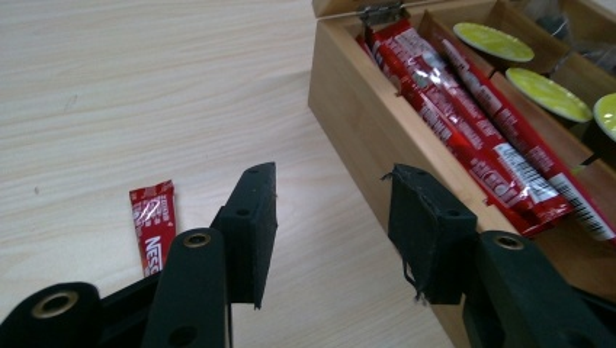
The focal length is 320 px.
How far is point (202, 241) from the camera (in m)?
0.071
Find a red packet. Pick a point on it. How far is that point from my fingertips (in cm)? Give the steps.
Where the fingertips would meet: at (334, 195), depth ≈ 11.4 cm
Red packet: at (150, 199), depth ≈ 19.3 cm
Ahead = object depth − fingertip depth = 19.3 − 11.4 = 7.9 cm
Right of the fingertips ≈ -10.6 cm
Down from the fingertips ≈ 0.8 cm
Total distance = √(ahead² + right² + down²) = √(7.9² + (-10.6)² + 0.8²) = 13.2 cm
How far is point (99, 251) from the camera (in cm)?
18.2
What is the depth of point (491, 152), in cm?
16.1
